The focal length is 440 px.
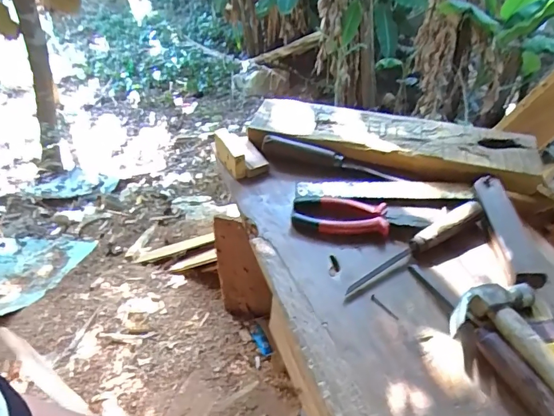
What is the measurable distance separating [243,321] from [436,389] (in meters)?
1.01

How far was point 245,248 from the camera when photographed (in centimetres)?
115.1

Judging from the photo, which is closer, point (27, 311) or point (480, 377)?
point (480, 377)

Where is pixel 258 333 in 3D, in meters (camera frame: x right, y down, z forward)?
(-0.056, 0.388, 1.351)

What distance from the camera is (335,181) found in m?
0.68

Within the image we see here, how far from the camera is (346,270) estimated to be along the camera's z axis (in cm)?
55.9

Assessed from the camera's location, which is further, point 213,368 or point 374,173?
point 213,368

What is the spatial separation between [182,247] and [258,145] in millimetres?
1245

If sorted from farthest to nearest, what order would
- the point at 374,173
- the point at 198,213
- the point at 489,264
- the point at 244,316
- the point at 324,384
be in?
the point at 198,213
the point at 244,316
the point at 374,173
the point at 489,264
the point at 324,384

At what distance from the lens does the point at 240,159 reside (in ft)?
2.26

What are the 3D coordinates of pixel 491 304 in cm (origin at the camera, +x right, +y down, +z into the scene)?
(23.5, 10.6, 47.9)

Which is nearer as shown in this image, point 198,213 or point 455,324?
point 455,324

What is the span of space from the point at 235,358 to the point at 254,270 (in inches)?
11.48

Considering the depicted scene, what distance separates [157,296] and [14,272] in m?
0.79

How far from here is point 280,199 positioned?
0.67 m

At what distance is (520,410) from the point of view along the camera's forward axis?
431 millimetres

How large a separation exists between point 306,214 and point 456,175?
0.785 feet

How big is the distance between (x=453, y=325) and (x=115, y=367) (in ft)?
3.67

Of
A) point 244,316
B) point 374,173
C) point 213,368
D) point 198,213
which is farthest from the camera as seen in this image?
point 198,213

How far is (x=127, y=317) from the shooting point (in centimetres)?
148.6

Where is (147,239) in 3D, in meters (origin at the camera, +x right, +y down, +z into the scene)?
(-0.726, 0.179, 2.460)

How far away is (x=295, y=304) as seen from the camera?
0.53m

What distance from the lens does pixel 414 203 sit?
643 mm
